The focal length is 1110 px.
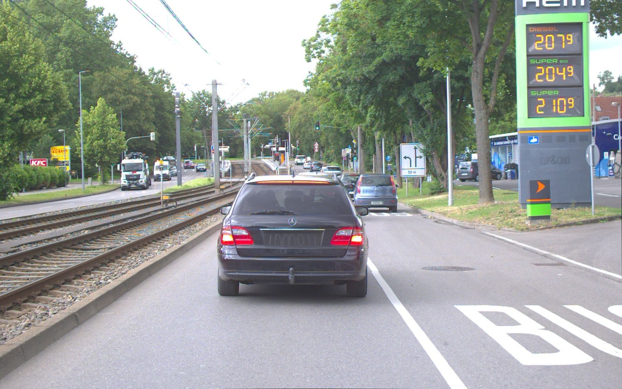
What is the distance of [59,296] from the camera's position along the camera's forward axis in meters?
13.0

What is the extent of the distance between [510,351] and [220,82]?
210 feet

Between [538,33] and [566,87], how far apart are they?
5.61 ft

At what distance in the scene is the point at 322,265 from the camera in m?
12.1

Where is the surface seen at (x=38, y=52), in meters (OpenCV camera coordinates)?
(-15.66, -7.92, 64.27)

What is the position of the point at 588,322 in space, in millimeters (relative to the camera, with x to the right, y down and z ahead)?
(2861, 1337, 11360)

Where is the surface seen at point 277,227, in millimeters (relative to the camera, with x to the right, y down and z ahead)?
(-349, 400, 12178)

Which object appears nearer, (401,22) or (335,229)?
(335,229)

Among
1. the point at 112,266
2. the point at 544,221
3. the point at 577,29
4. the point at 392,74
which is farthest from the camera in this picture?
the point at 392,74

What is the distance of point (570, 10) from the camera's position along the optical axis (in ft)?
102

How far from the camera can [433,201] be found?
4721 centimetres

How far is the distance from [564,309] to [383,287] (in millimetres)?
2941

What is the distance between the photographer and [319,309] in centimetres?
1224

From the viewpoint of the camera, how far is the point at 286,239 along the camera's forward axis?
40.2ft

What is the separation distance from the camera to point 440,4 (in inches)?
1379

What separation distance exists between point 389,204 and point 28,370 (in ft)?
109

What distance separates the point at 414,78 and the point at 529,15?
22.4 meters

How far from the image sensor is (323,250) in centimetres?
1218

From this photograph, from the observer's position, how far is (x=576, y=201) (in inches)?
1216

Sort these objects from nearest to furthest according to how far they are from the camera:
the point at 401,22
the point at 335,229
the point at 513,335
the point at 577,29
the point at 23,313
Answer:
the point at 513,335, the point at 23,313, the point at 335,229, the point at 577,29, the point at 401,22

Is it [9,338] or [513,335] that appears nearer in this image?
[9,338]

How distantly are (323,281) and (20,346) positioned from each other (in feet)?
13.9

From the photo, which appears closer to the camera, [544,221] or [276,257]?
[276,257]
